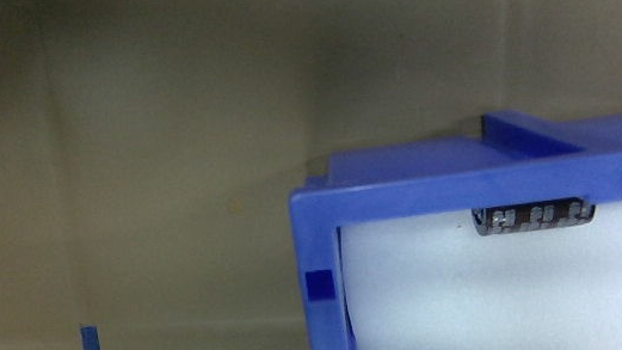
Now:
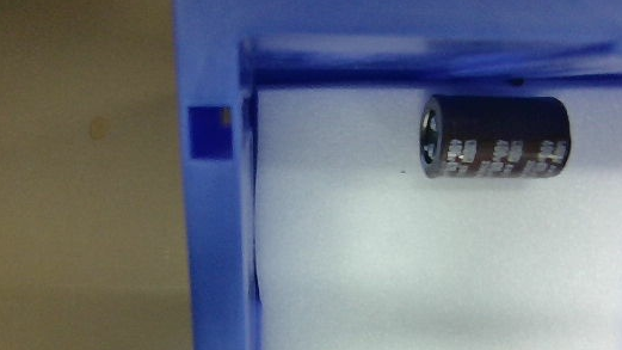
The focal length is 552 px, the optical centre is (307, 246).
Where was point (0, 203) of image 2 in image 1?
[163, 263]
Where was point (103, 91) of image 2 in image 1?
[236, 176]
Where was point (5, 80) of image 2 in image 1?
[164, 174]
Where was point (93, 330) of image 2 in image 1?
out of view
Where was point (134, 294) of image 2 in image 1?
[263, 326]
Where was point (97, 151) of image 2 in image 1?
[233, 221]
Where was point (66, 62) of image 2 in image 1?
[208, 157]
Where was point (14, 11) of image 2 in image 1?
[169, 122]
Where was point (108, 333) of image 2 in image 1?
out of view
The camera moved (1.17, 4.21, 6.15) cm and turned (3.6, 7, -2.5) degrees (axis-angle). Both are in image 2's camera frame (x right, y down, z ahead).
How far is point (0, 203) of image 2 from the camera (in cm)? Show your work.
Match in image 1: (163, 263)
Lens distortion: small
With the camera's turn undone = (163, 263) rotated by (-3.6, -7, 2.5) degrees = (86, 291)
Disparity in y = 291 - 203 = 88 px
Pixels from centre = 291 - 246 = 45 px
Depth = (focal length * move down - pixels from centre * move ahead) / disparity = (552 * 4.21 - 45 * 6.15) / 88 = (2323.92 - 276.75) / 88 = 2047.17 / 88 = 23.3 cm
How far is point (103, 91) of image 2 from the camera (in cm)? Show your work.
Match in image 1: (236, 176)
Lens distortion: small
With the camera's turn undone = (236, 176) rotated by (-3.6, -7, 2.5) degrees = (169, 205)
Disparity in y = 205 - 91 = 114 px
Pixels from centre = 205 - 246 = -41 px
Depth = (focal length * move down - pixels from centre * move ahead) / disparity = (552 * 4.21 - (-41) * 6.15) / 114 = (2323.92 - (-252.15)) / 114 = 2576.07 / 114 = 22.6 cm
